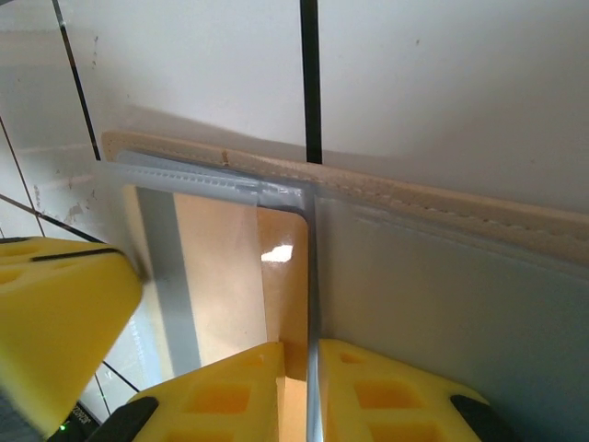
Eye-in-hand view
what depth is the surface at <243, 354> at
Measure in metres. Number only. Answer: 0.081
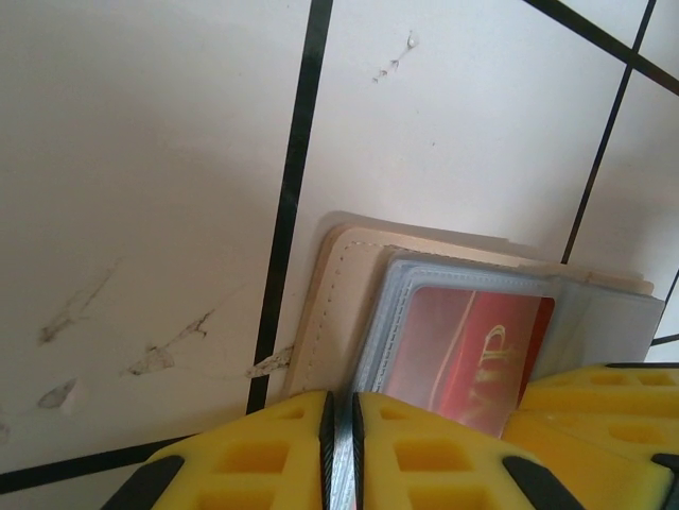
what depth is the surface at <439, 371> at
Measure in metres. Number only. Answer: 0.102
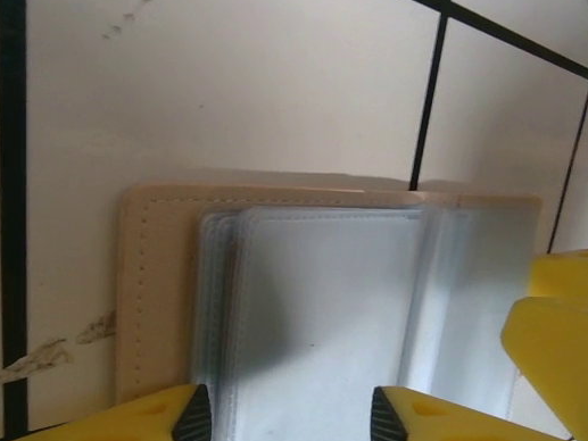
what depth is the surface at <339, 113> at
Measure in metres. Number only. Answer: 0.108
